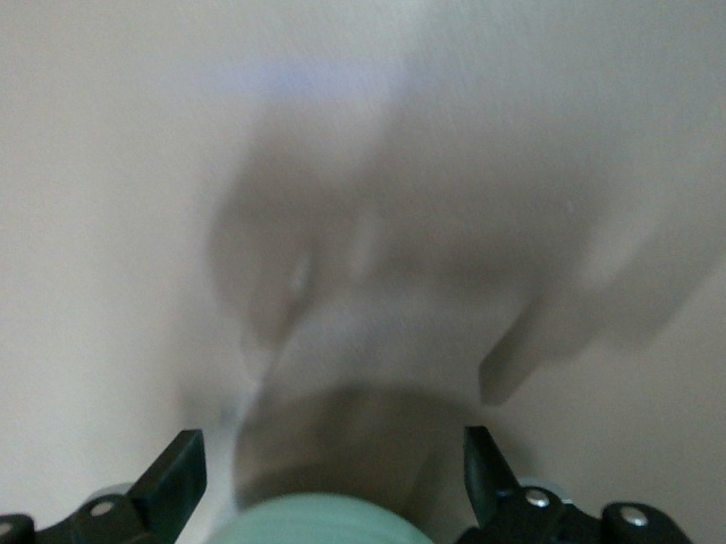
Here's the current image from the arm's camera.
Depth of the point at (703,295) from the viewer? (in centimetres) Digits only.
13.7
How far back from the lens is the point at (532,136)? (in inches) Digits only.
4.9
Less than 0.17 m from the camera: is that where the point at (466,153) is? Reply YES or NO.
YES.
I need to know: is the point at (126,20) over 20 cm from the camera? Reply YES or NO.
NO.
